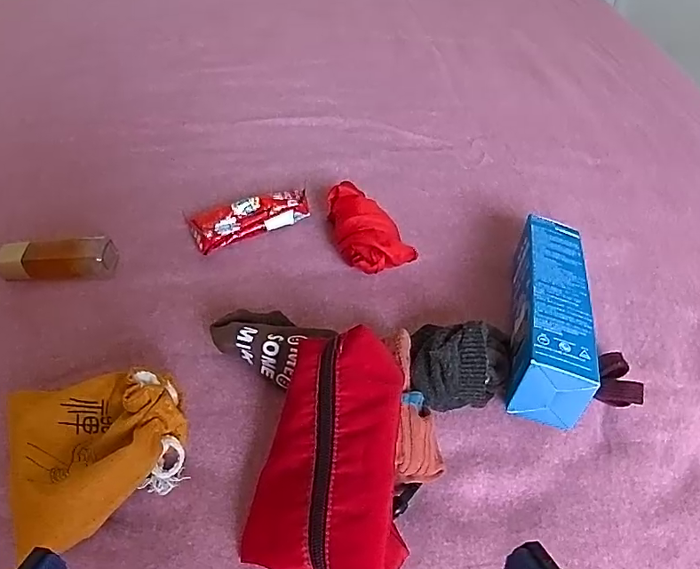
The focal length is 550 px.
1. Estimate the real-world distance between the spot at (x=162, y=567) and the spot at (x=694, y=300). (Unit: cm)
About 48.1 cm
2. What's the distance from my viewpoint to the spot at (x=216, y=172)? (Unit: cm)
About 52.7 cm
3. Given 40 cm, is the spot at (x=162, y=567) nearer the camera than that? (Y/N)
Y
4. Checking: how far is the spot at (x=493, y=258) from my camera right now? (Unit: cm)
About 45.0 cm
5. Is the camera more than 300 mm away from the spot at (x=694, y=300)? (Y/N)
Y
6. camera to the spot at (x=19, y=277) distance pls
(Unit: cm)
About 43.1 cm
